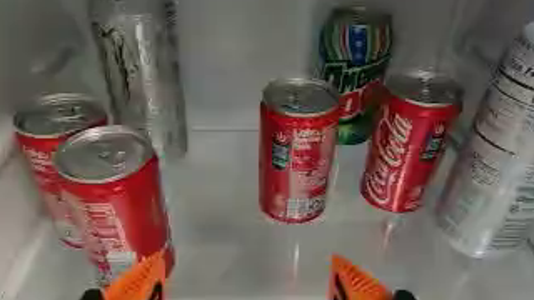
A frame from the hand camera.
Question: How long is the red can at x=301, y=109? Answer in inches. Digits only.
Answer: 4.3

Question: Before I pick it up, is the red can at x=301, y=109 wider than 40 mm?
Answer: yes

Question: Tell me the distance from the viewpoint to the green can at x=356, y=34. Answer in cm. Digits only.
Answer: 33.6

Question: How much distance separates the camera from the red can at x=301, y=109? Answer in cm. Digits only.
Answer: 26.4

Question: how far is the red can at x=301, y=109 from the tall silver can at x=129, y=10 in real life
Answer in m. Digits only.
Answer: 0.145

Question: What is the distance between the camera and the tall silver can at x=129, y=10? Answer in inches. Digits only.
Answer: 11.3

